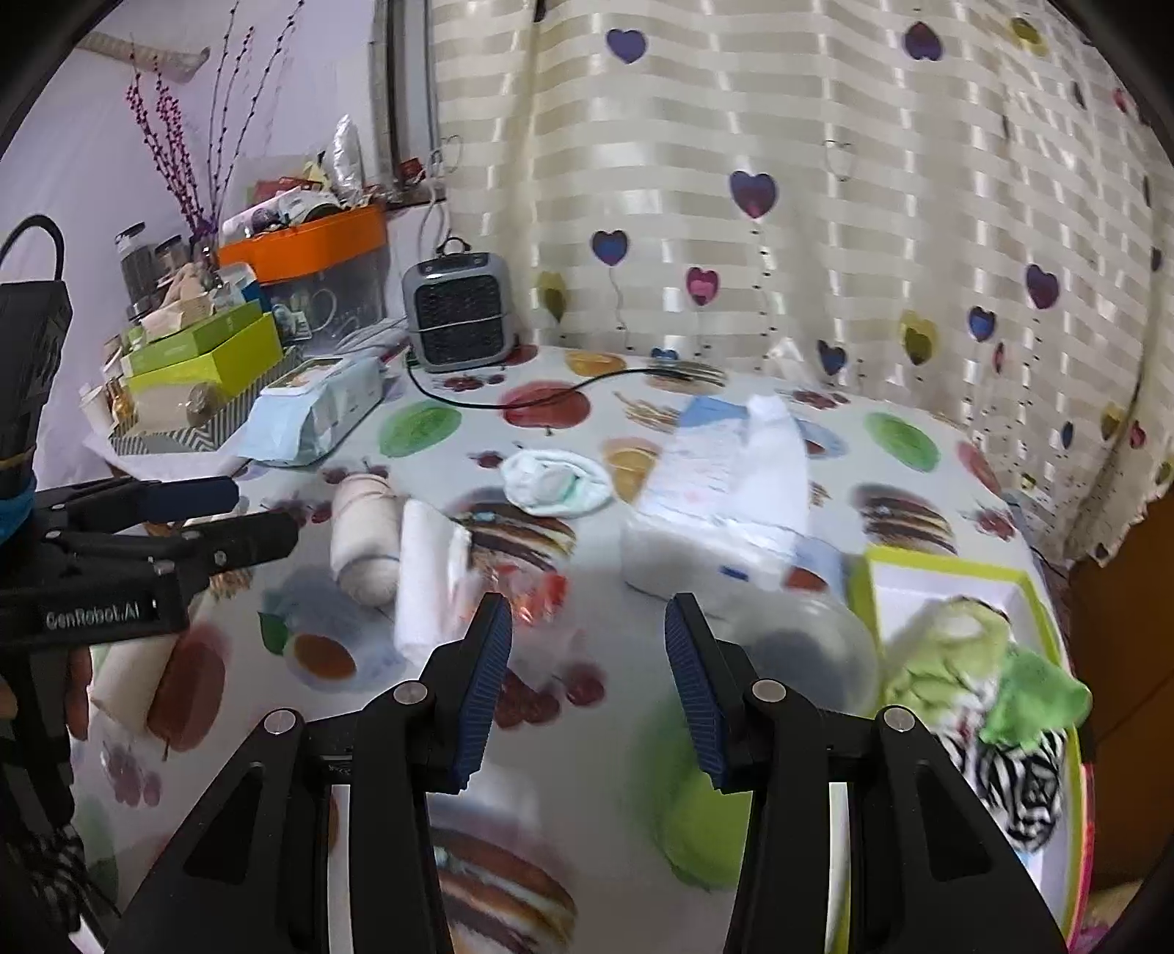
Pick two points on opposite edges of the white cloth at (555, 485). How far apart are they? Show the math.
Actual span ≈ 4.2 cm
Endpoints: (555, 450), (555, 516)
Span in the image = 516 − 450 = 66 px
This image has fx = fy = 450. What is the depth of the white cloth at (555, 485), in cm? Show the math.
Distance = focal length × actual span / span in the image = 450 × 4.2 / 66 = 28.6 cm
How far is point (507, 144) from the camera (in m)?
0.412
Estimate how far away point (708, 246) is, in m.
0.482
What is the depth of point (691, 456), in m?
0.245
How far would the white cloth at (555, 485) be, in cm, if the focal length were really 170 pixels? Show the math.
Distance = focal length × actual span / span in the image = 170 × 4.2 / 66 = 10.8 cm
